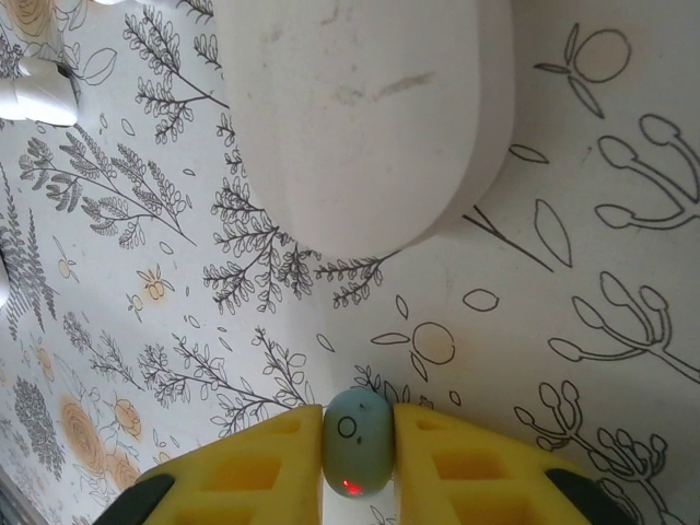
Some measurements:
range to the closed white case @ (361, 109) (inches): 2.1
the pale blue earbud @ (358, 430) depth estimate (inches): 3.3
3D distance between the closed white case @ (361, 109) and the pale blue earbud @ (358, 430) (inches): 2.4
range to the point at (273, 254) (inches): 4.1
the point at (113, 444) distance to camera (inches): 7.3
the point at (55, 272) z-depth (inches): 7.0
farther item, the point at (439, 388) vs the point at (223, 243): point at (223, 243)
